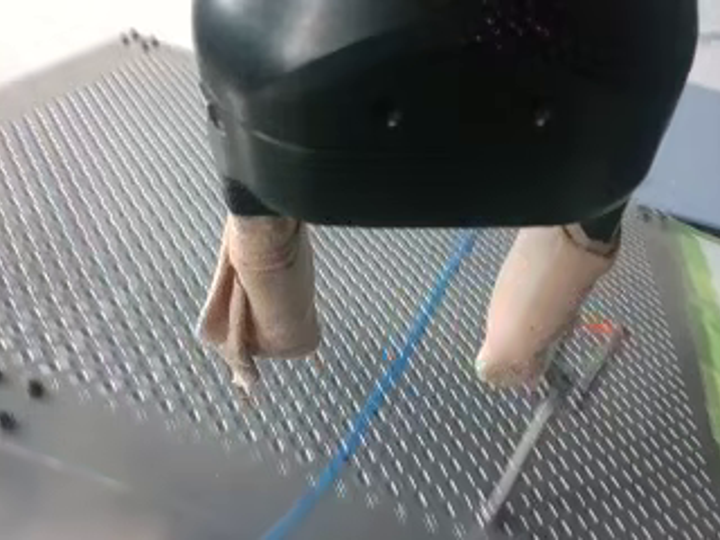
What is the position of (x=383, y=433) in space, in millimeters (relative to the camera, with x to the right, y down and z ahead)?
(17, 118, 490)

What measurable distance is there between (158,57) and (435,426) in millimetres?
715

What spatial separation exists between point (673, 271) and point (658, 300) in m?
0.094

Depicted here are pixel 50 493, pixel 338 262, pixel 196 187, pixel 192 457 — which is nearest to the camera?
pixel 50 493

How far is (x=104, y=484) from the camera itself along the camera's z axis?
401mm

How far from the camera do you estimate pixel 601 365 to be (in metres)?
0.382

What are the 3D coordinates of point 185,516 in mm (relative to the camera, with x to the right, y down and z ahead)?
(-102, 144, 396)

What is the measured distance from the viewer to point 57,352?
0.476 meters

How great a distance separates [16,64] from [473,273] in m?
1.199

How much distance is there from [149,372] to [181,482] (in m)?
0.097

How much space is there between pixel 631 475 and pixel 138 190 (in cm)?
51.1

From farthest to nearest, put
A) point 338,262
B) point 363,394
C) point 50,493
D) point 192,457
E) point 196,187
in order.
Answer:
point 196,187 > point 338,262 > point 363,394 > point 192,457 > point 50,493

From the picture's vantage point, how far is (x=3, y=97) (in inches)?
29.88

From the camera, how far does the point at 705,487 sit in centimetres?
52.6

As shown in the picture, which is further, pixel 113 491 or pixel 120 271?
pixel 120 271

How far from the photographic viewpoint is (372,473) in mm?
457

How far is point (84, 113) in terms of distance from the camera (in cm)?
77.9

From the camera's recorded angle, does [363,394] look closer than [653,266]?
Yes

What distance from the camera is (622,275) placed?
0.791 metres

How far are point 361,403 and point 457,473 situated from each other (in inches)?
3.42

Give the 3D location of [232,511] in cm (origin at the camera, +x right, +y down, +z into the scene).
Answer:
(-7.6, 14.5, 40.7)

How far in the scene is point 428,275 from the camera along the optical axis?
68.5cm

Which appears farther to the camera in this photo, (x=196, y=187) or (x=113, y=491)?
(x=196, y=187)
